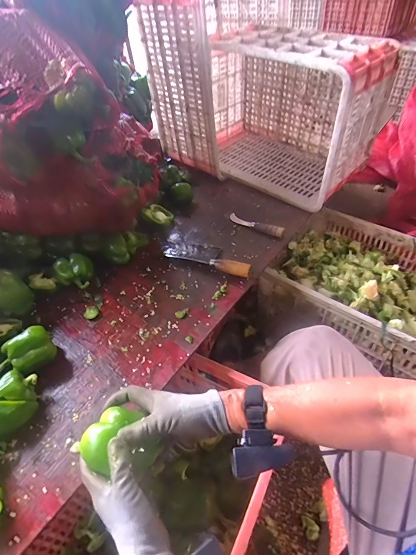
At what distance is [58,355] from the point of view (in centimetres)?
65.0

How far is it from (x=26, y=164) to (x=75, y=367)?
0.415 m

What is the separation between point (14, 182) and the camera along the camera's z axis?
0.661 m

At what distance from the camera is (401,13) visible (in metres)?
1.460

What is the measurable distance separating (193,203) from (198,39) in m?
0.434

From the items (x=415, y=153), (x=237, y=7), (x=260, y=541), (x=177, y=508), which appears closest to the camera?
(x=177, y=508)

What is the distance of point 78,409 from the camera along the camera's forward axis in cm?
56.8

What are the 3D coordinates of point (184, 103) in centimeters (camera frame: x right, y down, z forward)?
(-7.3, -53.8, 100.4)

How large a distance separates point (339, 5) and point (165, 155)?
124.3 cm

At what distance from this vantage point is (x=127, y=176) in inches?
31.13

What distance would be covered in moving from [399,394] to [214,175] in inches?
33.86

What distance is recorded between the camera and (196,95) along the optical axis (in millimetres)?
962

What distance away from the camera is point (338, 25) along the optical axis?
160.6 cm

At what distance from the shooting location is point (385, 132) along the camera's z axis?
4.498 ft

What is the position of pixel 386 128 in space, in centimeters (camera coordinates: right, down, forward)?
(75.9, -63.3, 137.9)

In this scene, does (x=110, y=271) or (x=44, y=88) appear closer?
(x=44, y=88)

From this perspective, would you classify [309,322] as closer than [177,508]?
No

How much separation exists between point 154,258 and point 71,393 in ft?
1.242

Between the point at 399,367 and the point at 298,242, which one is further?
the point at 298,242

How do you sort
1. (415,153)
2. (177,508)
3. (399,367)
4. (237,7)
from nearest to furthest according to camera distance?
(177,508), (399,367), (237,7), (415,153)

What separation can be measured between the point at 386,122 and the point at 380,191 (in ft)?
0.959

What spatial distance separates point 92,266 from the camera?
0.802m

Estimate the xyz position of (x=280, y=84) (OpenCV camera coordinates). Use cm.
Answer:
(23.8, -63.8, 107.5)
